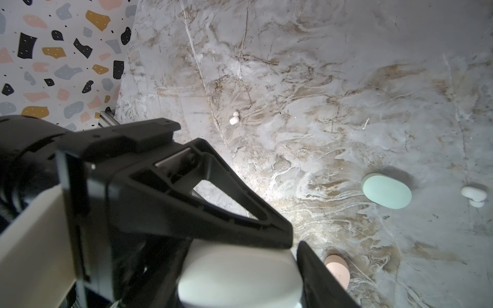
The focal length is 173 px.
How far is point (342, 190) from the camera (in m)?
0.302
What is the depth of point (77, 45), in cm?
46.7
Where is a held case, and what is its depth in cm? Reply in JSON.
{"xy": [241, 275], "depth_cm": 7.2}
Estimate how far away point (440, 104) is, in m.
0.240
